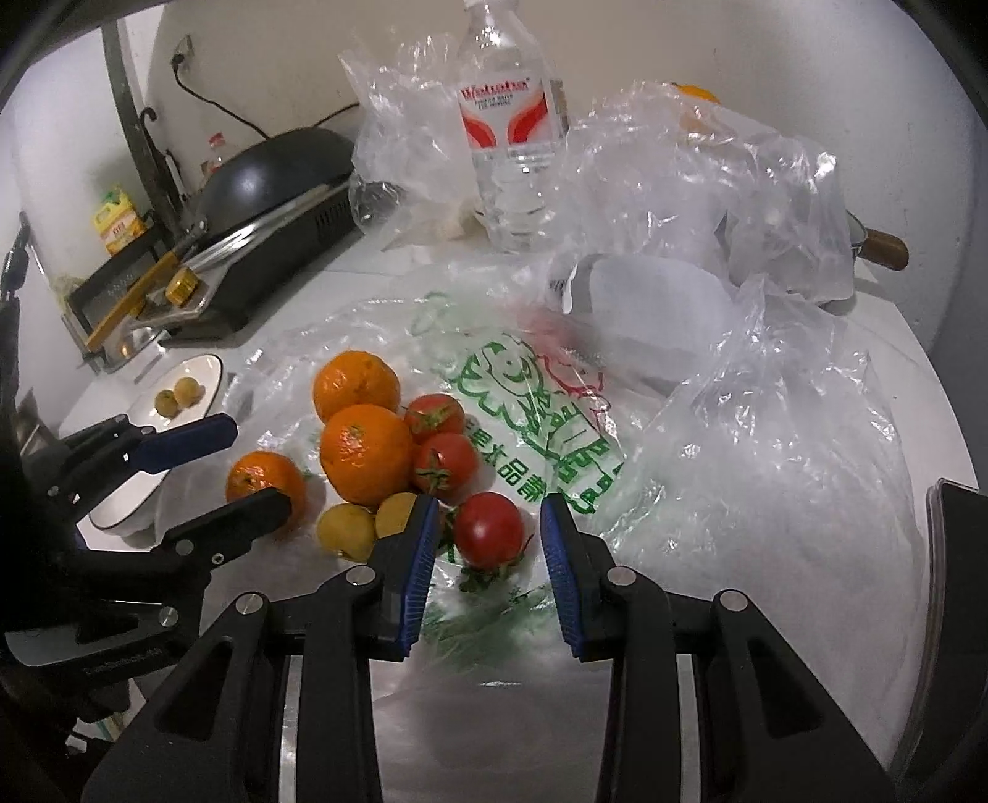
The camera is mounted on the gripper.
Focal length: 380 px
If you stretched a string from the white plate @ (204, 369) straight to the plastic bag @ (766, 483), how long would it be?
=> 15.0 inches
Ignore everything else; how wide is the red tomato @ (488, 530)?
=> 1.0 inches
